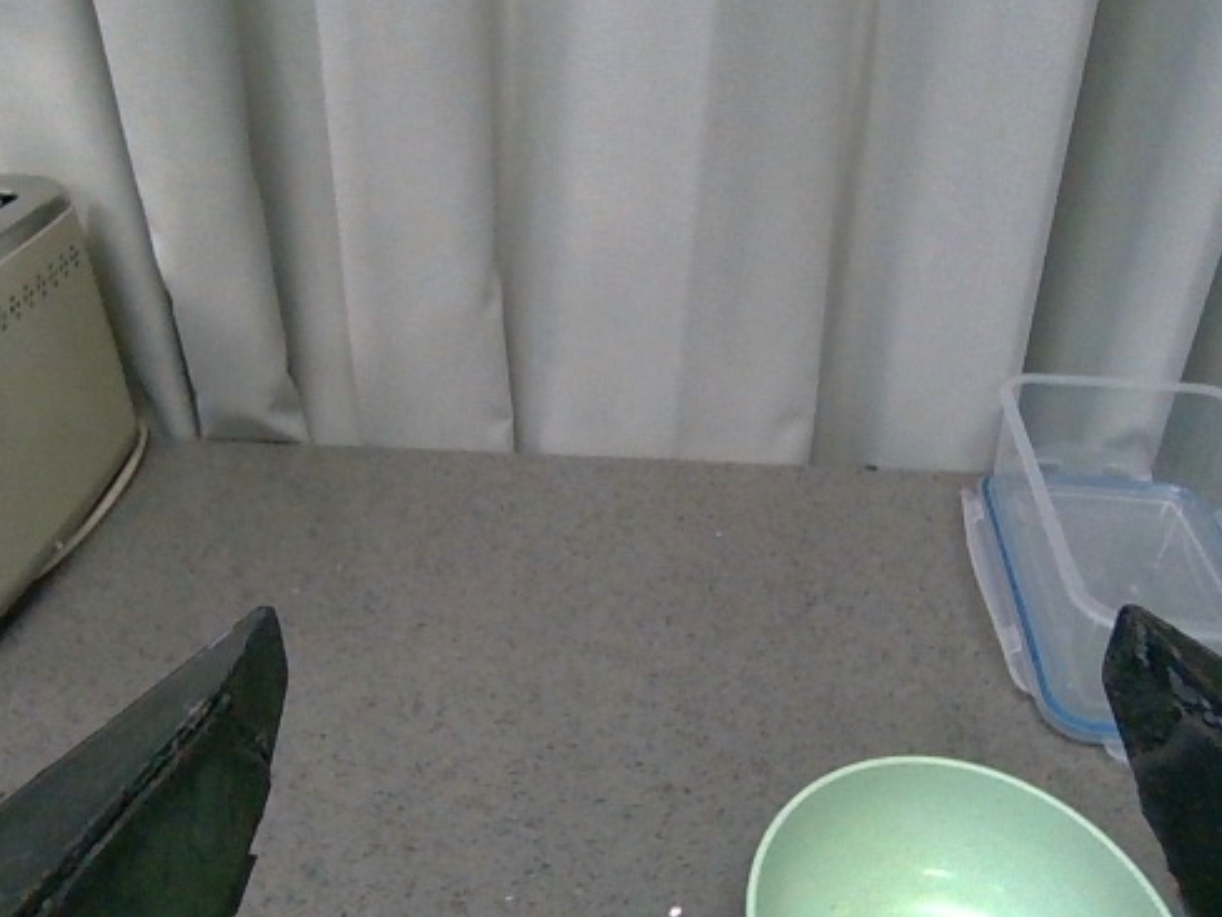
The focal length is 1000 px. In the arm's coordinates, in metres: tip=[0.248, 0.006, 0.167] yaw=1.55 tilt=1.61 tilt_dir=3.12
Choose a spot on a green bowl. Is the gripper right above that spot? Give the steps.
Green bowl: pixel (912, 878)
Where the gripper would land: below the picture
Gap right in the picture ≈ 0.104 m
Gap up in the picture ≈ 0.167 m
Picture right, in the arm's axes = (cos(yaw), sin(yaw)) = (cos(1.55), sin(1.55)) = (0.021, 1.000)
Picture up, in the arm's axes = (-sin(yaw), cos(yaw)) = (-1.000, 0.021)
Move = gap right * picture right + gap up * picture up = 0.104 * (0.021, 1.000) + 0.167 * (-1.000, 0.021) = (-0.165, 0.108) m
Target = tip + move = (0.248, 0.006) + (-0.165, 0.108) = (0.083, 0.114) m
Length of the move = sqrt((-0.165)^2 + 0.108^2) = 0.197 m
Lined up (within 0.02 m)? 0.197 >= 0.02, so no
